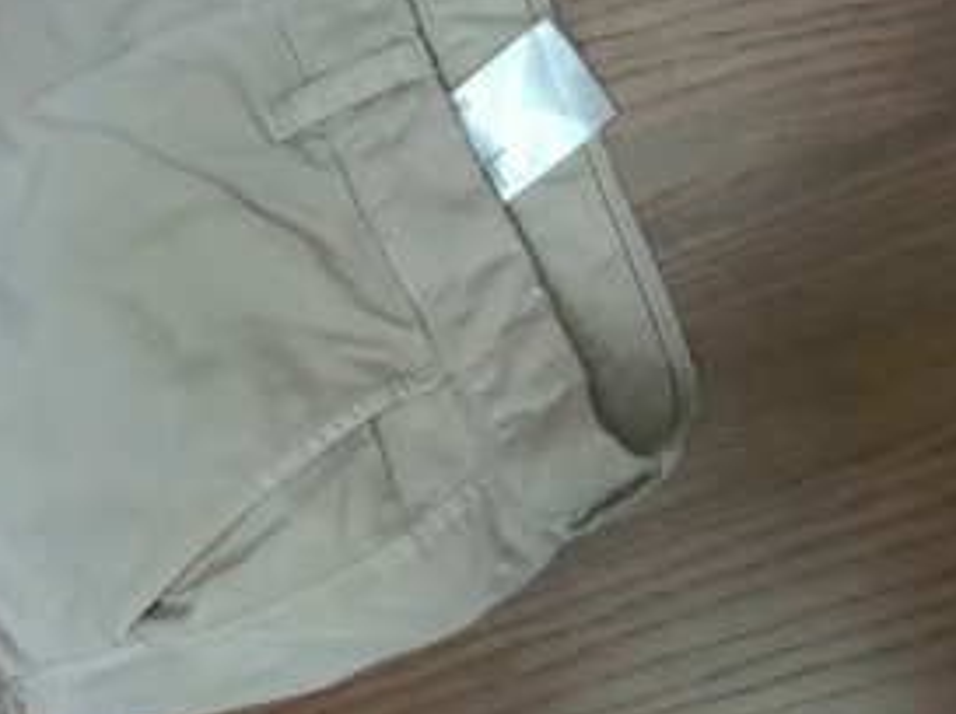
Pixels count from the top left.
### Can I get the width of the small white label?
0.043 metres

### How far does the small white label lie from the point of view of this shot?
0.354 metres

